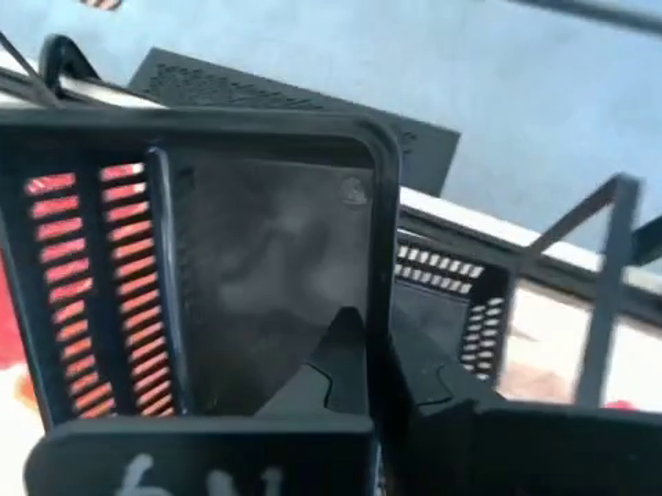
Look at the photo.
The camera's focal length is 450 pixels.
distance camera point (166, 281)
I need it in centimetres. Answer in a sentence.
In this image, the depth of point (166, 281) is roughly 13.7 cm.
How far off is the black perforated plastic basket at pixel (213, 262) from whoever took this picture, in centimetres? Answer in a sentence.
The black perforated plastic basket at pixel (213, 262) has a depth from the camera of 13.3 cm.
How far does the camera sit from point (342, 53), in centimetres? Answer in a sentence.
Point (342, 53) has a depth from the camera of 153.3 cm.
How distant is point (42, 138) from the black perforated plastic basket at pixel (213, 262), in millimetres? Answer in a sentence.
distance from the black perforated plastic basket at pixel (213, 262) to point (42, 138) is roughly 54 mm
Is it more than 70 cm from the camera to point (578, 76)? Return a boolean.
True
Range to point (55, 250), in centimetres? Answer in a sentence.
Point (55, 250) sits 11.4 cm from the camera.
